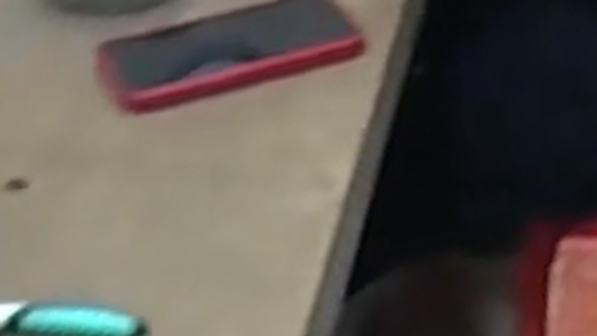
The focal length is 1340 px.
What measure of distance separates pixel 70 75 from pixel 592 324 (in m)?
0.36

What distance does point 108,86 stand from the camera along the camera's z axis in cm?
84.5

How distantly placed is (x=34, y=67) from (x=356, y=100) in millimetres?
214

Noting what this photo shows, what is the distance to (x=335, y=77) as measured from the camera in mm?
846

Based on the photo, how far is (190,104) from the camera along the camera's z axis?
0.84 meters

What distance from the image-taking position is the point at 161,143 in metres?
0.81

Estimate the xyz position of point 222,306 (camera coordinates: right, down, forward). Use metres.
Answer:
(-0.039, 0.070, 0.678)

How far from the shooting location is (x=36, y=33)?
90.1 cm

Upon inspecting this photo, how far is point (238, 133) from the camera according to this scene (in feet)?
2.66

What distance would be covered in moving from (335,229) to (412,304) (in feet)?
2.62

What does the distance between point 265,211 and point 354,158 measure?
0.224 feet

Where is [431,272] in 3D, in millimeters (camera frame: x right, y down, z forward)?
(149, 118, 1513)

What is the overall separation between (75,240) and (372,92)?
21.7cm

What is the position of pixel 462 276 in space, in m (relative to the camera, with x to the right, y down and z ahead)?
(0.183, 0.121, 1.510)

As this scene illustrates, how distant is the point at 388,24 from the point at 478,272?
0.67 metres

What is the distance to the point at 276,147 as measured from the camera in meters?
0.80

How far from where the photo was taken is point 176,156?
796 millimetres

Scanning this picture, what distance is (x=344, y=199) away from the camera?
746mm
